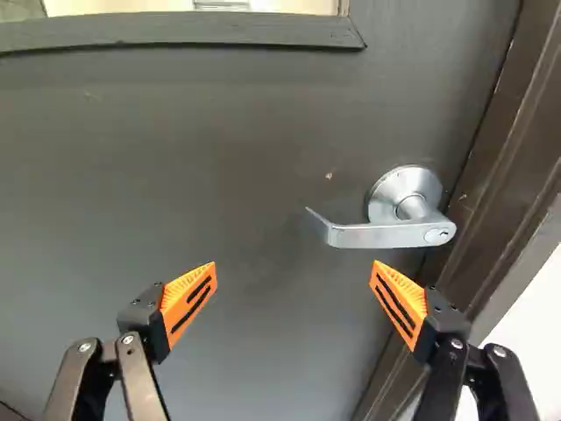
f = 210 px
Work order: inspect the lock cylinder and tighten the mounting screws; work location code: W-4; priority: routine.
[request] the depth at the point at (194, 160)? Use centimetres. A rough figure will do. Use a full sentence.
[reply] The distance between the lens and the point at (194, 160) is 22 centimetres.
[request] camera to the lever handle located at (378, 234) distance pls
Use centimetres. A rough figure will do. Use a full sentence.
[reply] The picture puts the lever handle located at (378, 234) at a depth of 19 centimetres.
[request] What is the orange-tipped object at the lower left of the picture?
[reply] It is one of the fingers of a gripper.
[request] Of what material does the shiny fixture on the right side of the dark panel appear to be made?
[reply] It appears to be made of silver-coloured metal.
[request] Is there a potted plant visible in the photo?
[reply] No, there is not.
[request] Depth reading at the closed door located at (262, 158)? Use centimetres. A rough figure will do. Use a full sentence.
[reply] Measured from the camera, the closed door located at (262, 158) is 22 centimetres away.
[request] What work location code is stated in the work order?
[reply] W-4
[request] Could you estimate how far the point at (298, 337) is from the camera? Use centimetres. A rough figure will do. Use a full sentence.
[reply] From where the picture was taken, the point at (298, 337) is about 37 centimetres away.
